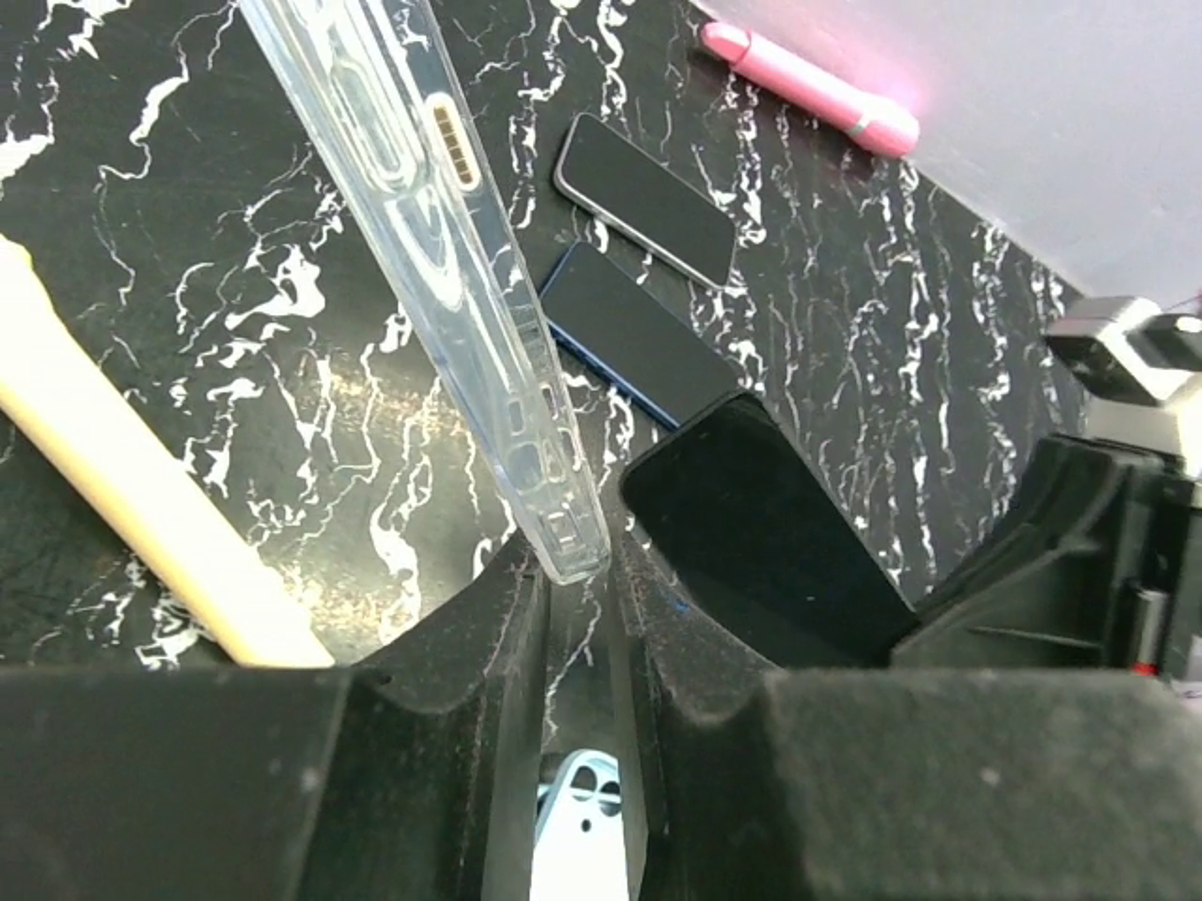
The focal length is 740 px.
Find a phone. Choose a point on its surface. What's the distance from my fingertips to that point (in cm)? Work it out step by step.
Where the fingertips would meet: at (577, 546), depth ≈ 14.9 cm
Phone: at (603, 173), depth ≈ 49.3 cm
Forward = object depth - fingertip depth = 49.3 - 14.9 = 34.4 cm
Right of the fingertips ≈ 1.3 cm
Down from the fingertips ≈ -20.8 cm
Total distance = √(forward² + right² + down²) = √(34.4² + 1.3² + (-20.8)²) = 40.2 cm
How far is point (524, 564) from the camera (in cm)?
12.0
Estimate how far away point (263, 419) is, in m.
0.34
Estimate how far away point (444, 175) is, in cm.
8.0
